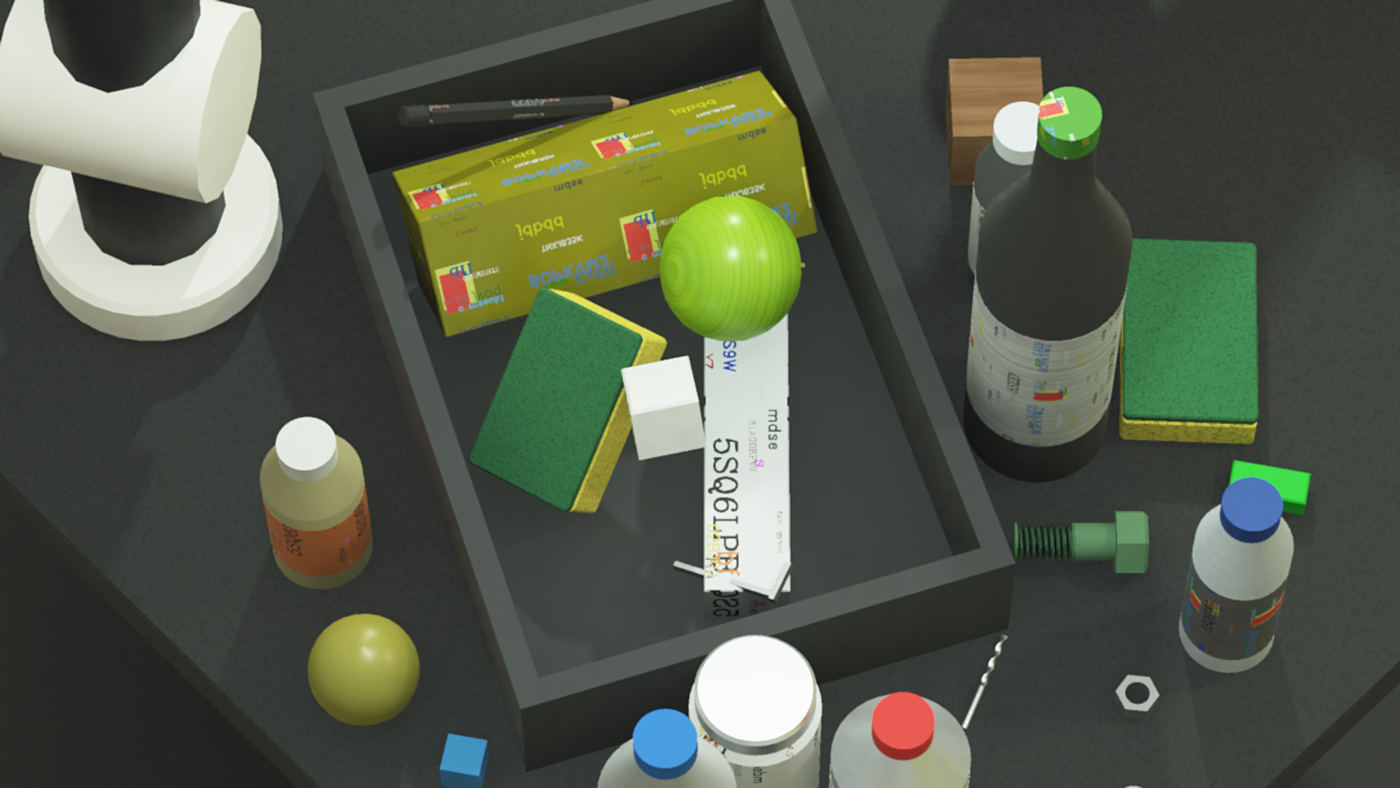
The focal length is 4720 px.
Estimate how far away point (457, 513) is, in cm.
238.5
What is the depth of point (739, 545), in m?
2.416
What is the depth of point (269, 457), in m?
2.391
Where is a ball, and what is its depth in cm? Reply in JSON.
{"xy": [363, 669], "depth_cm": 236.6}
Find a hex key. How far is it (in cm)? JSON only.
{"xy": [744, 586], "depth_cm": 240.3}
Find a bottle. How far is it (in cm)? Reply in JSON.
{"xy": [900, 746], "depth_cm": 225.1}
